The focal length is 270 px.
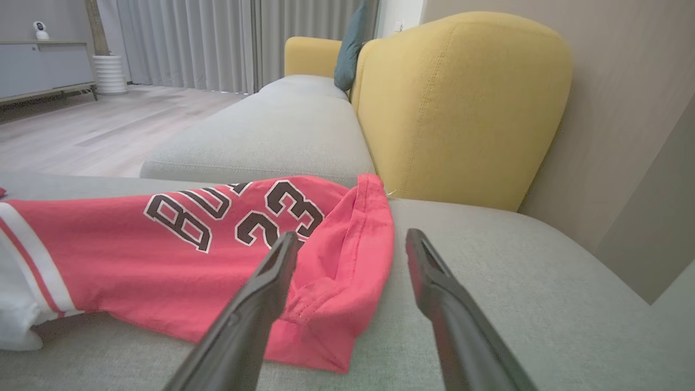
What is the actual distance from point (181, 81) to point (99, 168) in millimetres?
2690

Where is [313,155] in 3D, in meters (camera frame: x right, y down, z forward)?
(-0.084, -0.150, 0.644)

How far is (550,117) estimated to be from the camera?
493mm

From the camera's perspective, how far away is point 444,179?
54.9 centimetres

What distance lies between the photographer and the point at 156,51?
10.246 feet

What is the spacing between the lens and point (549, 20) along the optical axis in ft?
1.896

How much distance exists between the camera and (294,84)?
170.5 centimetres

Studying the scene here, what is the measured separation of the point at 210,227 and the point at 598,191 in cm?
60.1

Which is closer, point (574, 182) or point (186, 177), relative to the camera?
point (574, 182)

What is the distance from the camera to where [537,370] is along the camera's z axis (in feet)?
0.682

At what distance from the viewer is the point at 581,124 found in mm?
488

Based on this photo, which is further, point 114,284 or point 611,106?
point 611,106

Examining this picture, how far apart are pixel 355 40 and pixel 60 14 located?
2.813 meters

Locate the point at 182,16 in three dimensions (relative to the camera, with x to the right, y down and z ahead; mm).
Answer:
(-1897, -2303, 2961)

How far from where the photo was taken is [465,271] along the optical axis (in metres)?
0.297

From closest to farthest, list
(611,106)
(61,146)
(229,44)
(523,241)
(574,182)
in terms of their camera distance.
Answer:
(523,241) → (611,106) → (574,182) → (61,146) → (229,44)

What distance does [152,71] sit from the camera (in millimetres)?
3230

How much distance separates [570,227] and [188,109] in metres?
2.853

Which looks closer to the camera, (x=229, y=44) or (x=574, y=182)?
(x=574, y=182)

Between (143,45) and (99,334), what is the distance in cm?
425.1

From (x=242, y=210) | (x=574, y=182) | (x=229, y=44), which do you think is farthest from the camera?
(x=229, y=44)

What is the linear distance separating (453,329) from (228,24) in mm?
3974

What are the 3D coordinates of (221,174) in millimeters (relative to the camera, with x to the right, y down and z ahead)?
(-278, -94, 587)
